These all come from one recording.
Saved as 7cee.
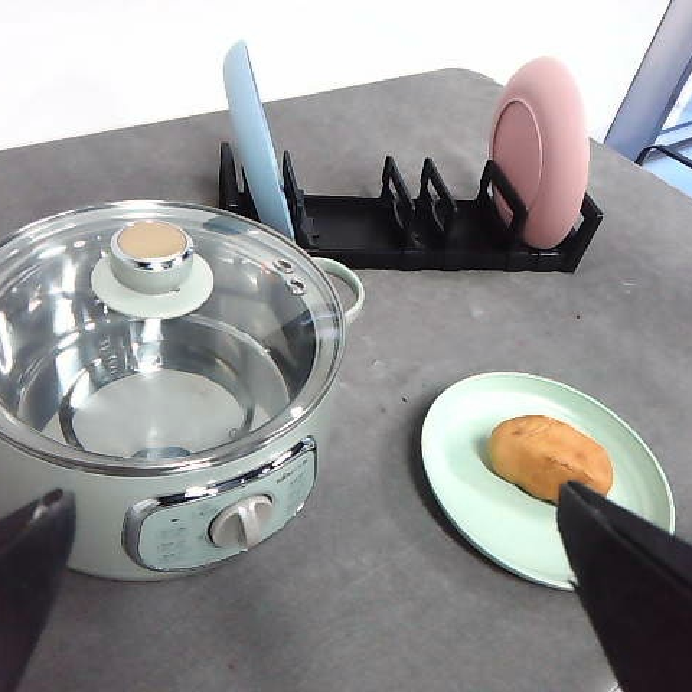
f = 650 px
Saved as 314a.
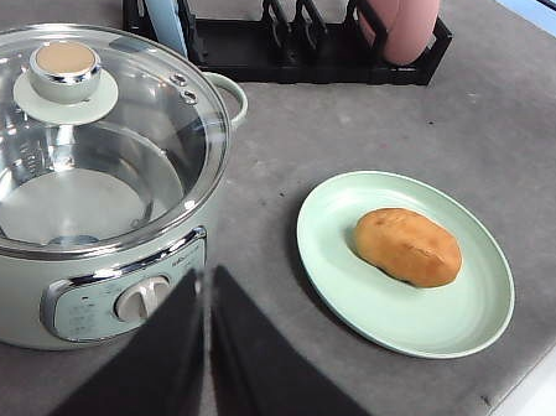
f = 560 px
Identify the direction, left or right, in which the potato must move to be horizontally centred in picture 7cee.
left

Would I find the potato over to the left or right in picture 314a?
right

